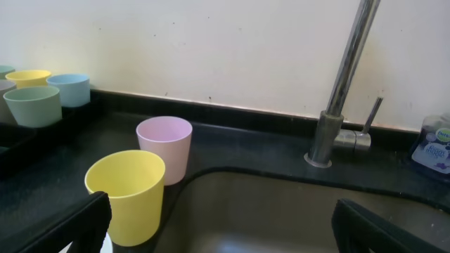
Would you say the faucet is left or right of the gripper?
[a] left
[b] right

[b]

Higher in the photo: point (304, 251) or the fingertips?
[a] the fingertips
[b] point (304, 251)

[a]

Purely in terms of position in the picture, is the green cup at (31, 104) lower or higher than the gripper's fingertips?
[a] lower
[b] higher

[b]

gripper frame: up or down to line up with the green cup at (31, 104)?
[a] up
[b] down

[b]

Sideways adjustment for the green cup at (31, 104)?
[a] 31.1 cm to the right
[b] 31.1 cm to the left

[b]

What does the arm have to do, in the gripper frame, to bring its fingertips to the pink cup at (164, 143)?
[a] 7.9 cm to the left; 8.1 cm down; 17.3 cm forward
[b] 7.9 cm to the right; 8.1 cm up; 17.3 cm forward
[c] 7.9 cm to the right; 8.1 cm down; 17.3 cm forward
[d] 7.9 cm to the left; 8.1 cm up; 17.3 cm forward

[a]

